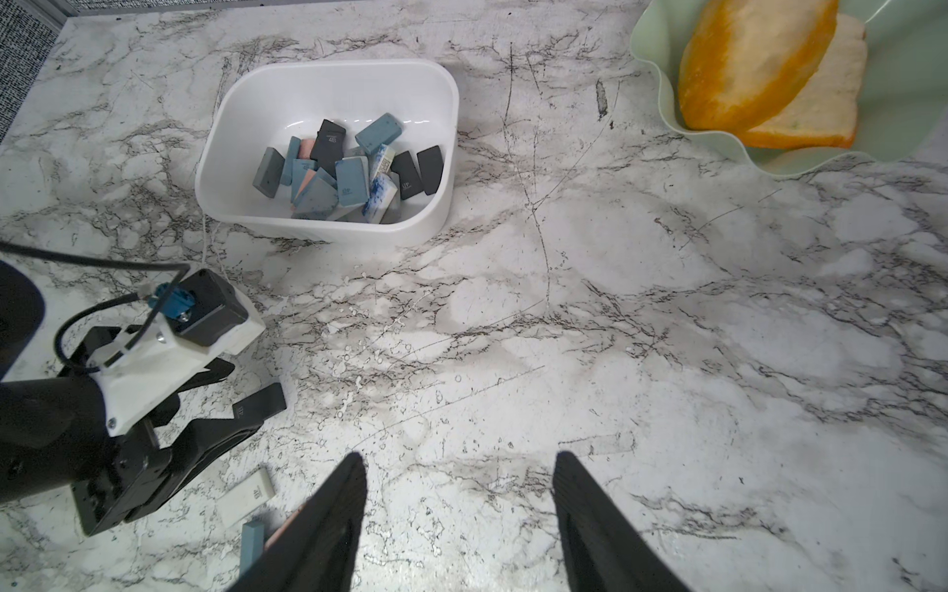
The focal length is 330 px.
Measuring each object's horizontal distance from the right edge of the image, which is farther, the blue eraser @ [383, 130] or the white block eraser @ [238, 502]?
the white block eraser

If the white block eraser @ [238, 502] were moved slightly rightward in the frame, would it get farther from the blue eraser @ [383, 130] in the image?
no

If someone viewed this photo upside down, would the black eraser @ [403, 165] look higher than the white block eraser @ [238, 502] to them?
no

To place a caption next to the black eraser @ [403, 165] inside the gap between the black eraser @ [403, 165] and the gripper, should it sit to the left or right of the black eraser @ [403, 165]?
right

